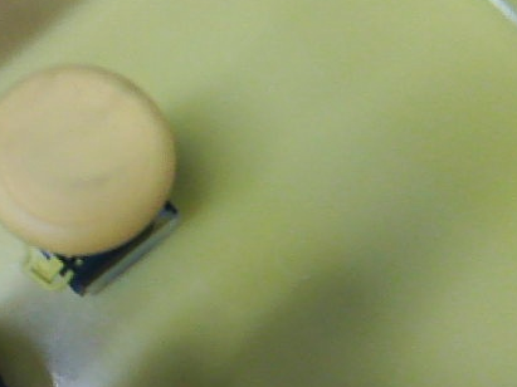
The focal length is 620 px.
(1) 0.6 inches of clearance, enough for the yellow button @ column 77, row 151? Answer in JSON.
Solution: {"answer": false}
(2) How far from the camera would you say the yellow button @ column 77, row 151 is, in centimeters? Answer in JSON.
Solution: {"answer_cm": 11.9}
